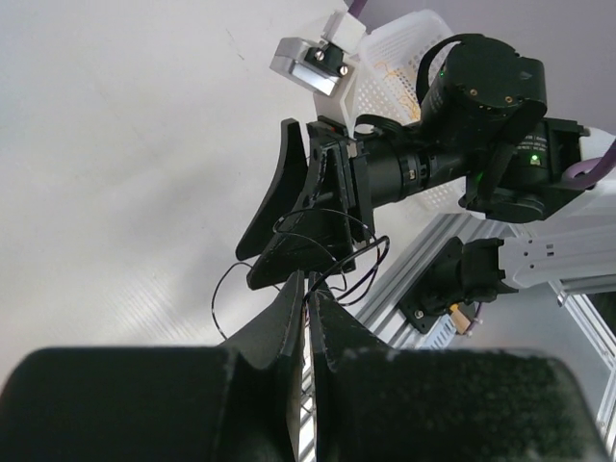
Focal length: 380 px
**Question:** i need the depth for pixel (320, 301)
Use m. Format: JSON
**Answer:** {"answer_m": 0.114}

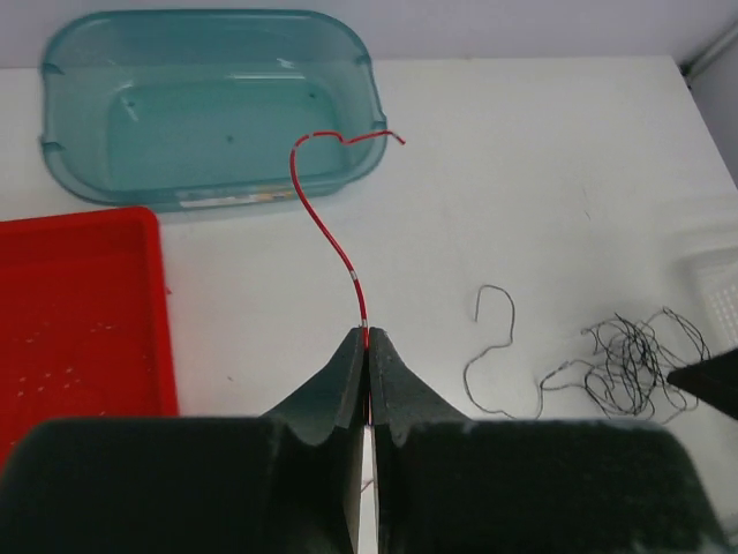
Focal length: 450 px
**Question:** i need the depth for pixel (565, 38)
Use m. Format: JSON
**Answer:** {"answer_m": 0.709}

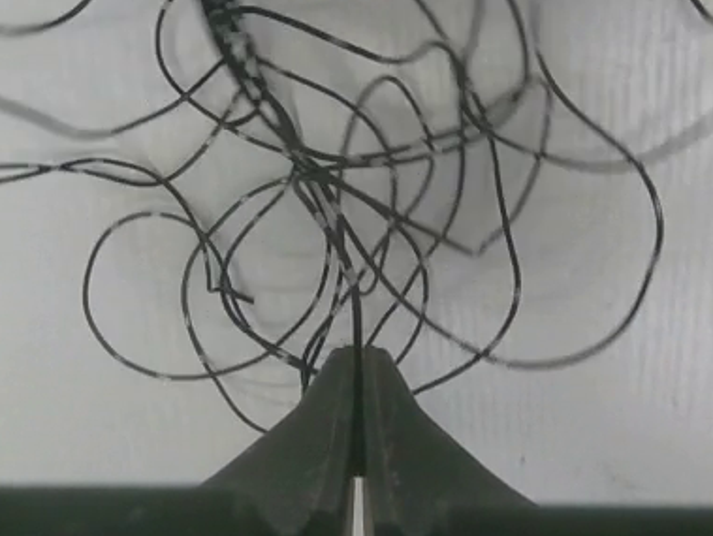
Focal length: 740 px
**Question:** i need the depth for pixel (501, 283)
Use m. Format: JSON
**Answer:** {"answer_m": 0.207}

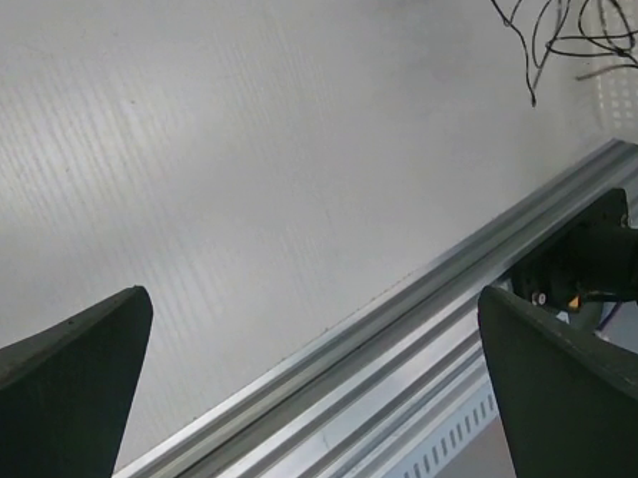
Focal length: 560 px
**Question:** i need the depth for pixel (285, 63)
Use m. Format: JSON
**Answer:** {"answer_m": 0.335}

